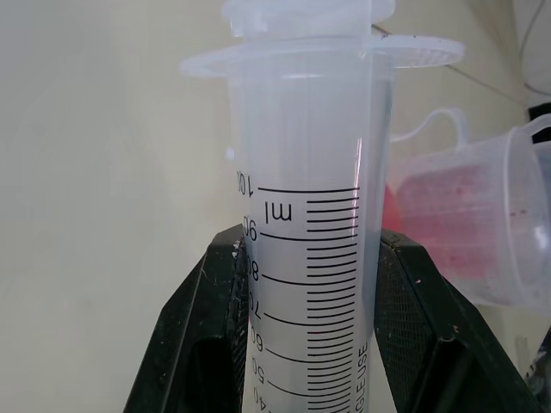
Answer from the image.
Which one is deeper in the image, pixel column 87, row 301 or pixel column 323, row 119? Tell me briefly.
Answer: Pixel column 87, row 301 is the farther one.
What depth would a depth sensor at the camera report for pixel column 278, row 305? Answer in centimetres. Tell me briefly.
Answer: Approximately 8.1 centimetres.
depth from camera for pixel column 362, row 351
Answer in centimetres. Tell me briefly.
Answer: 8.7 centimetres.
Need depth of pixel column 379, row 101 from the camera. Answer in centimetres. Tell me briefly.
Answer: Estimated at 7.3 centimetres.
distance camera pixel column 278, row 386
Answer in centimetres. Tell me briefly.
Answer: It's about 9.0 centimetres away.
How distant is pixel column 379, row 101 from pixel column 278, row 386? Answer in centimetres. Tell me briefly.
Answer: 7.6 centimetres or so.
